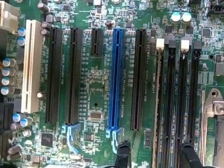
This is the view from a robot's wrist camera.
> Where along the depth axis is the point at 198,109, counting from the camera?
[A] 41.2 cm
[B] 9.5 cm
[C] 19.8 cm
[D] 85.8 cm
[C]
> Which has the larger distance to the camera, the white latch at 159,43 or the point at 3,69?
[A] the white latch at 159,43
[B] the point at 3,69
[B]
> how far is it the ram at 155,118 to the white latch at 159,43
[A] 3.5 cm
[B] 6.6 cm
[C] 1.9 cm
[B]
> For this image, determine the depth of the ram at 155,118.
[A] 11.9 cm
[B] 20.5 cm
[C] 6.9 cm
[B]
